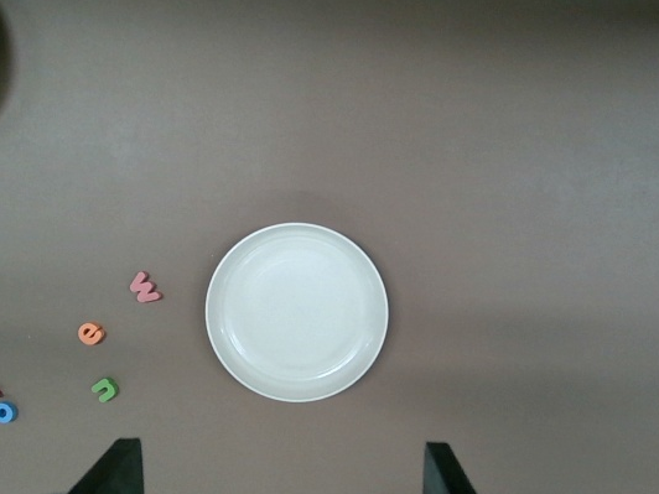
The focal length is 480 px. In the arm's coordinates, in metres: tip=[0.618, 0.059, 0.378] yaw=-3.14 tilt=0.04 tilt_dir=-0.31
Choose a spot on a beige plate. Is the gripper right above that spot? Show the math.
Beige plate: at (297, 311)
Where the gripper would land: (318, 296)
Offset right in the picture ≈ -0.023 m
Offset up in the picture ≈ -0.016 m
Picture right, in the arm's axes = (cos(yaw), sin(yaw)) = (cos(-3.14), sin(-3.14)) = (-1.000, -0.002)
Picture up, in the arm's axes = (-sin(yaw), cos(yaw)) = (0.002, -1.000)
Move = offset right × picture right + offset up × picture up = -0.023 × (-1.000, -0.002) + (-0.016) × (0.002, -1.000) = (0.023, 0.016) m
New position = tip + move = (0.618, 0.059) + (0.023, 0.016) = (0.641, 0.075) m
Distance to move = √(0.023² + 0.016²) = 0.028 m
Lined up (within 0.02 m)? 0.028 ≥ 0.02, so no
